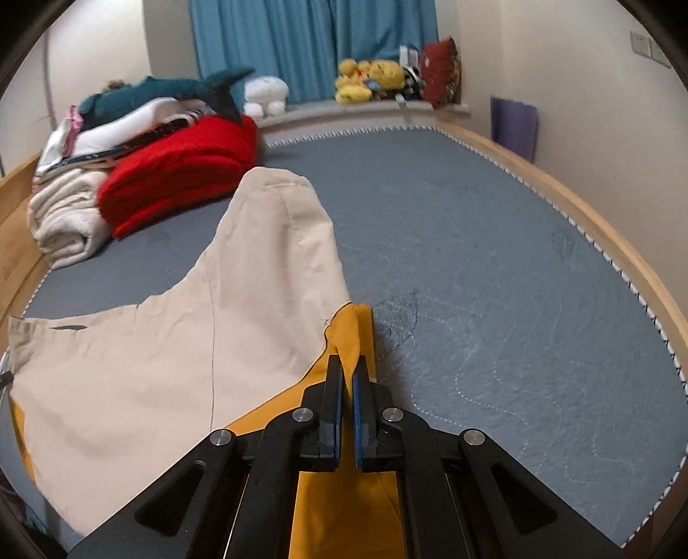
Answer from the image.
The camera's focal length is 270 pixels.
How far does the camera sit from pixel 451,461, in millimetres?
62 mm
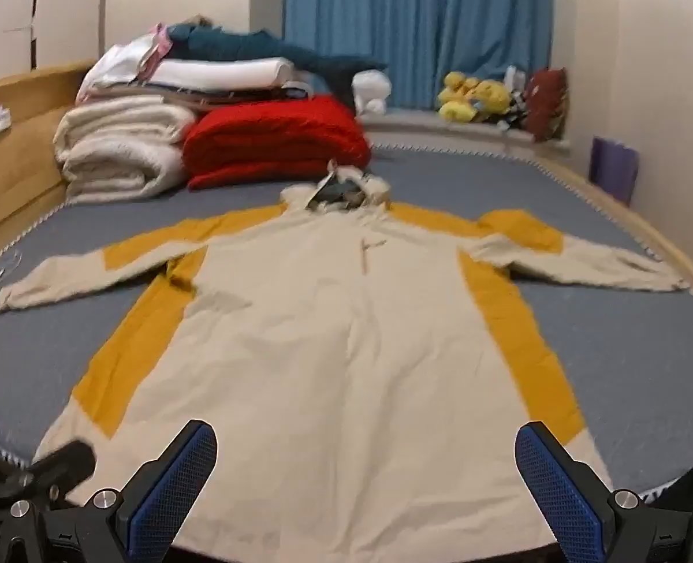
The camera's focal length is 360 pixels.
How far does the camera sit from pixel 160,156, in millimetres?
965 mm
